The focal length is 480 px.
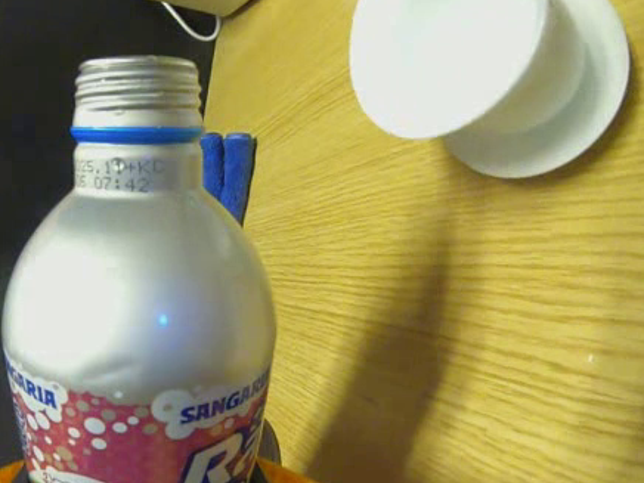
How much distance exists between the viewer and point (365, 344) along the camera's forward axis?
195 mm

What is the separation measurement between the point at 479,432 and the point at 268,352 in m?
0.08

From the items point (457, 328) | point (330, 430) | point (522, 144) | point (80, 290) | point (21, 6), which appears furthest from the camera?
point (21, 6)

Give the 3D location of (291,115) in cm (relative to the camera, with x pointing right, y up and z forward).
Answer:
(-1.6, 9.8, 32.2)

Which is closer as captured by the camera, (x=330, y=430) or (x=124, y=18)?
(x=330, y=430)

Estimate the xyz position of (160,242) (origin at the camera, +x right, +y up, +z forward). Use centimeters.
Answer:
(-2.8, 0.0, 8.0)

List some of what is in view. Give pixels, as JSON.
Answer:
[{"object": "silver water bottle", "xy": [139, 328]}, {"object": "white teacup", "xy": [452, 28]}]

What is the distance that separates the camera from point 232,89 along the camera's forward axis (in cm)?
46.0

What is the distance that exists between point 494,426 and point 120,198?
0.12 meters

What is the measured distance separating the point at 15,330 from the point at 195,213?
0.04m

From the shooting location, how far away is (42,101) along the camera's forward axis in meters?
0.43

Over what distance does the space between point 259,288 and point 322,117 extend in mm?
211

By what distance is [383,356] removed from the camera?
0.18 metres

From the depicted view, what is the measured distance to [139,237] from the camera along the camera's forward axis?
0.08 metres

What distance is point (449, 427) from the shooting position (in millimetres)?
140

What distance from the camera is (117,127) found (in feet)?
0.26

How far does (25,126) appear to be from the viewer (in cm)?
41.3

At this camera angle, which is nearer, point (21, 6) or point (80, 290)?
point (80, 290)
